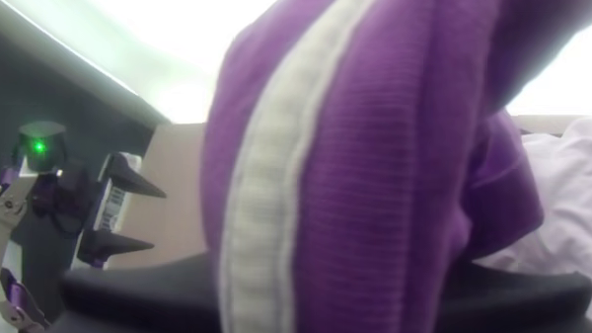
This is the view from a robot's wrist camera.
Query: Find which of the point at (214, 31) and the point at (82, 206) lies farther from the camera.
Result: point at (214, 31)
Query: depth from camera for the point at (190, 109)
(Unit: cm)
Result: 112.2
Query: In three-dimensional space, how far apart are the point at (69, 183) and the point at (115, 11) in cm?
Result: 52.1
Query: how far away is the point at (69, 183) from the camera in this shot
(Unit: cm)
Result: 36.6
